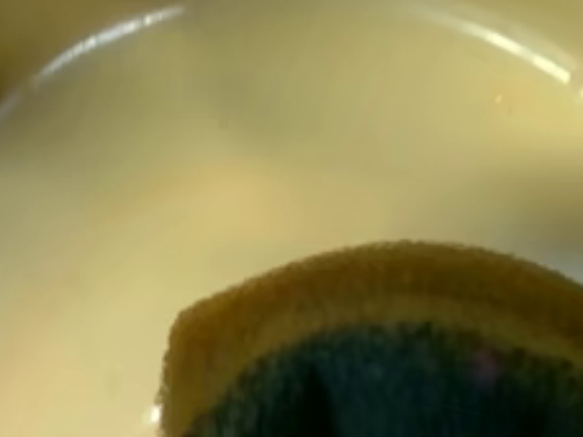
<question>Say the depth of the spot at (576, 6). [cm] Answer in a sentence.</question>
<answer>From the lens, the spot at (576, 6) is about 10 cm away.</answer>
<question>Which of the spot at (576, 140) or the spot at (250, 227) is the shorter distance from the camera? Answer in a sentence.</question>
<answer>When the spot at (576, 140) and the spot at (250, 227) are compared by distance to the camera, the closer is the spot at (576, 140).</answer>
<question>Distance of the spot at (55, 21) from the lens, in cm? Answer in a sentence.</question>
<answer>Relative to the camera, the spot at (55, 21) sits at a depth of 14 cm.</answer>
